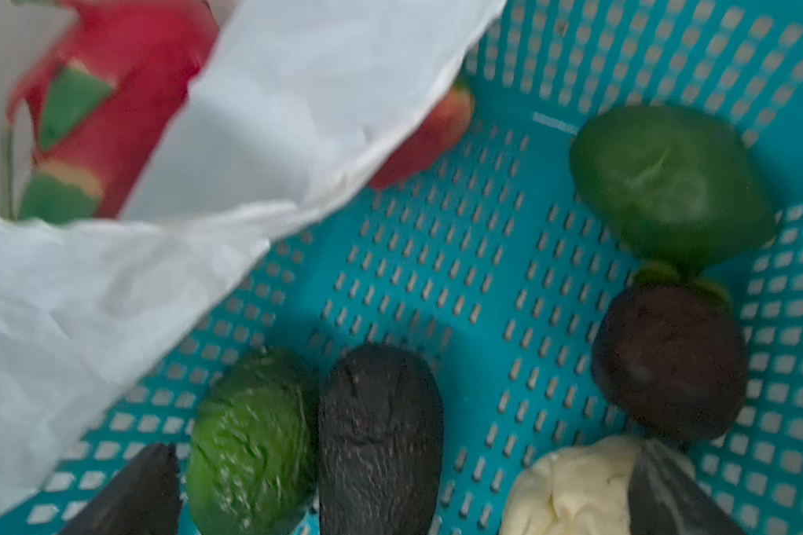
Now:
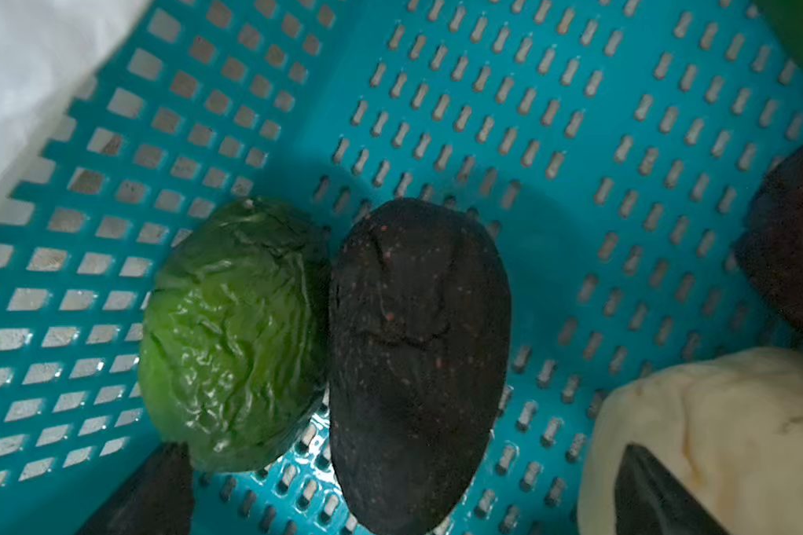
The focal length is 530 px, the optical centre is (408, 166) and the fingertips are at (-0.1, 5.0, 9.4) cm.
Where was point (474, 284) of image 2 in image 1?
[413, 398]
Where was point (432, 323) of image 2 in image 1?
[385, 425]
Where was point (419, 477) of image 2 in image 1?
out of view
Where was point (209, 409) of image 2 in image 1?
[237, 495]
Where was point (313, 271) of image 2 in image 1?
[307, 397]
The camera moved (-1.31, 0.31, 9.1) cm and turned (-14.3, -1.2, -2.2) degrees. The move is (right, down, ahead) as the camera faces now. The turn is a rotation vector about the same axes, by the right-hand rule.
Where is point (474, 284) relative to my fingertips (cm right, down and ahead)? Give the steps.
Match in image 1: (413, 398)
Lens distortion: small
Without the rotation = (413, 398) rotated by (14.3, 1.2, 2.2) degrees = (418, 253)
Parallax in x = 418 - 474 = -56 px
Pixels from centre = 418 - 408 = 10 px
Depth = (focal length * move right - pixels from centre * move ahead) / parallax = (530 * (-1.31) - 10 * 9.1) / (-56) = (-694.3 - 91) / (-56) = -785.3 / (-56) = 14.0 cm
Right of the camera: about 1.8 cm
Down from the camera: about 2.9 cm
Offset = (right, down, depth) - fingertips = (1.8, 2.9, 14.0) - (-0.1, 5.0, 9.4) = (1.9, -2.1, 4.6) cm
Would closing now pinch that exact spot? no
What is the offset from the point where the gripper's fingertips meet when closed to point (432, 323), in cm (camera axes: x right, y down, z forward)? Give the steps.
Match in image 1: (385, 425)
Lens distortion: small, but non-square pixels can throw off triangulation
Estimated depth: about 13.7 cm
Right of the camera: about 0.6 cm
Down from the camera: about 3.8 cm
Offset = (right, down, depth) - fingertips = (0.6, 3.8, 13.7) - (-0.1, 5.0, 9.4) = (0.7, -1.2, 4.3) cm
Would closing now pinch that exact spot? no
